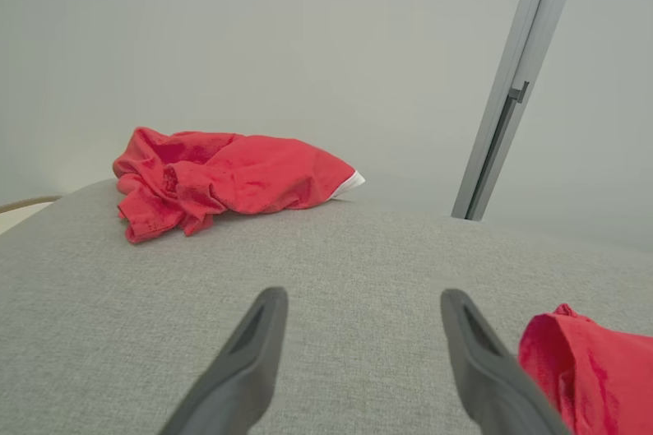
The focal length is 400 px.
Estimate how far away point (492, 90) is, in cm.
68.3
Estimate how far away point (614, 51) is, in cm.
64.0
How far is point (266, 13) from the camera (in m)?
0.627
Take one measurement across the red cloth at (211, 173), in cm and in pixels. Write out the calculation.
True size ≈ 22.0 cm
Endpoints: (117, 188), (332, 156)
Size in the image = sqrt((332 - 117)^2 + (188 - 156)^2) = 217 px
